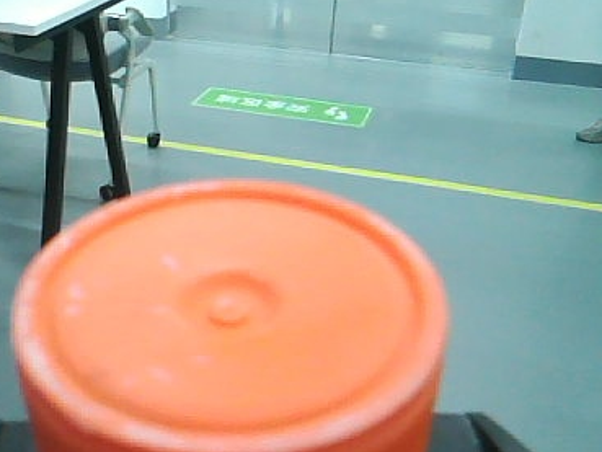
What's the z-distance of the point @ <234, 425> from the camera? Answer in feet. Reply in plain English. About 0.2 feet from the camera.
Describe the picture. A round orange object fills the foreground, with a table, a wheeled chair and a floor with a line and a green sign behind it.
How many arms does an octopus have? An octopus has eight arms.
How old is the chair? Can't tell from the photo.
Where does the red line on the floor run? The floor line is yellow, not red.
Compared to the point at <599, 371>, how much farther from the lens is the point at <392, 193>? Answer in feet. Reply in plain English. Roughly 2.7 feet.
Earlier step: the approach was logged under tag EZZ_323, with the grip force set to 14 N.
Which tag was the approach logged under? The approach was logged under tag EZZ_323.
